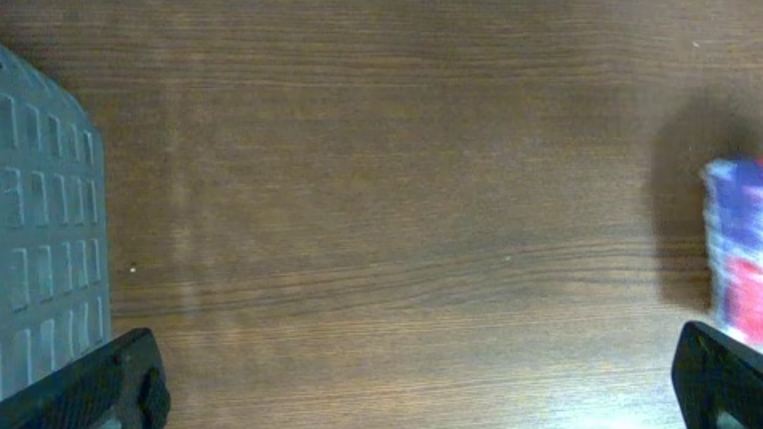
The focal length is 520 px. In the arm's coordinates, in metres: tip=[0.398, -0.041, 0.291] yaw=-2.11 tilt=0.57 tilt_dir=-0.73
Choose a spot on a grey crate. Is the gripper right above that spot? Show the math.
Grey crate: pixel (10, 312)
Spot straight below the gripper: (370, 256)
Offset right in the picture: about -0.163 m
Offset up in the picture: about -0.017 m
Picture right, in the arm's axes = (cos(yaw), sin(yaw)) = (cos(-2.11), sin(-2.11)) = (-0.513, -0.858)
Picture up, in the arm's axes = (-sin(yaw), cos(yaw)) = (0.858, -0.513)
Move = offset right * picture right + offset up * picture up = -0.163 * (-0.513, -0.858) + (-0.017) * (0.858, -0.513) = (0.069, 0.149) m
Target = tip + move = (0.398, -0.041) + (0.069, 0.149) = (0.467, 0.108) m
Distance to move = sqrt(0.069^2 + 0.149^2) = 0.164 m
Lined up (within 0.02 m)? 0.164 >= 0.02, so no
